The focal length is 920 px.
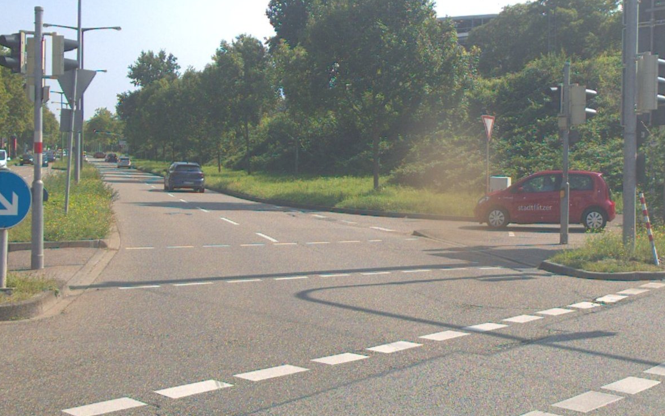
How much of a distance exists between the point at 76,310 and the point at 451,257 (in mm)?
7519

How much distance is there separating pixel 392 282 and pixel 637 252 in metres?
4.36

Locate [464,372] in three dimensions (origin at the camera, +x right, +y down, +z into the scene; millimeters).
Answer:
(989, 1174, 6932)

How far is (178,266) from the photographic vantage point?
1390cm

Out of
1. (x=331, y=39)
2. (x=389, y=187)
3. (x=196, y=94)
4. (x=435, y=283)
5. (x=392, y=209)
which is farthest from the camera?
(x=196, y=94)

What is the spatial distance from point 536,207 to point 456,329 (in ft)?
49.4

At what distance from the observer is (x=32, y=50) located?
13.0m

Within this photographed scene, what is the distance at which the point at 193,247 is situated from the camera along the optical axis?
1681 centimetres

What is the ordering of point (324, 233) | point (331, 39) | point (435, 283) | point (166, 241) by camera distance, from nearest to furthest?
point (435, 283) → point (166, 241) → point (324, 233) → point (331, 39)

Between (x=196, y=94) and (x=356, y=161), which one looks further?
(x=196, y=94)

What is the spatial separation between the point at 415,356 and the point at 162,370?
200cm

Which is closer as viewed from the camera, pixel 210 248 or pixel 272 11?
pixel 210 248

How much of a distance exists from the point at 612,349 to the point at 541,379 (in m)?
1.40

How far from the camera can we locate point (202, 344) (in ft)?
25.8

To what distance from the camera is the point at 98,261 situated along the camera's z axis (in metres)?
14.3

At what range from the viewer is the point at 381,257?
1546 centimetres

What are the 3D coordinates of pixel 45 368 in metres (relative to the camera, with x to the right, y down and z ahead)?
(-2.14, 1.13, 6.93)

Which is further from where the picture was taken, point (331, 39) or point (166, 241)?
point (331, 39)

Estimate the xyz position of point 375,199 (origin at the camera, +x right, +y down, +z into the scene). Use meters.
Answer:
(1.41, -0.29, 30.55)

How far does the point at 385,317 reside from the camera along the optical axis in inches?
373

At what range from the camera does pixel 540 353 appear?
25.1 ft

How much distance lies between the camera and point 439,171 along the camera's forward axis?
3612 centimetres

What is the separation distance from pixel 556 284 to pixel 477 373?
18.2 feet
